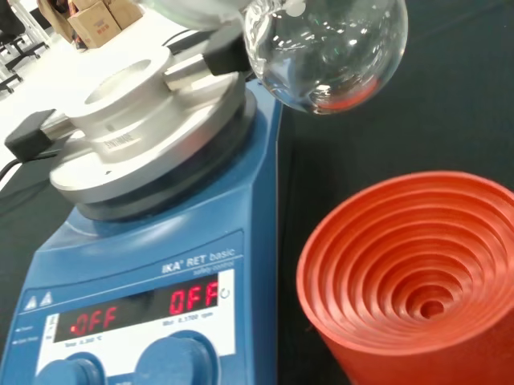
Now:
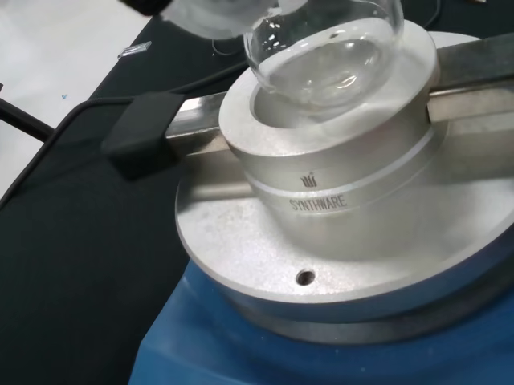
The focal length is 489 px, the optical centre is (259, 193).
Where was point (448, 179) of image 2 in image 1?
[182, 116]
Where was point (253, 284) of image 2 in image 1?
[84, 184]
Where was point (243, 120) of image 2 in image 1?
[79, 106]
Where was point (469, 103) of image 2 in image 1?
[184, 76]
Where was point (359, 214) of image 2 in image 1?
[140, 141]
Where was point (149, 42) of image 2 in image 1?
hidden
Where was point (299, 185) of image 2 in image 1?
[106, 131]
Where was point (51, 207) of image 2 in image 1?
out of view
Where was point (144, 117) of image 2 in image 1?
[30, 122]
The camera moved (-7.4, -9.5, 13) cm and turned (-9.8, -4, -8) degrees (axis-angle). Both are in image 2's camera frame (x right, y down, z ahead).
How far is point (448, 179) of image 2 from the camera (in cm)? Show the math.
Same point in image 1: (182, 116)
Lens distortion: small
Corrected for the turn = (182, 116) rotated by (9.8, 4, 8) degrees = (232, 20)
Shift in x = 232 - 448 = -216 px
Pixels from centre = 232 - 259 = -27 px
Depth = (focal length * move right - pixels from centre * move ahead) / shift = (489 * (-7.4) - (-27) * 13) / (-216) = (-3618.6 - (-351)) / (-216) = -3267.6 / (-216) = 15.1 cm
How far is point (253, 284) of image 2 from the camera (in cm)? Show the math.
Same point in image 1: (84, 184)
Lens distortion: small
Corrected for the turn = (84, 184) rotated by (9.8, 4, 8) degrees = (127, 78)
Shift in y = 78 - 284 = -206 px
Pixels from centre = 78 - 193 = -115 px
Depth = (focal length * move down - pixels from centre * move ahead) / shift = (489 * (-9.5) - (-115) * 13) / (-206) = (-4645.5 - (-1495)) / (-206) = -3150.5 / (-206) = 15.3 cm
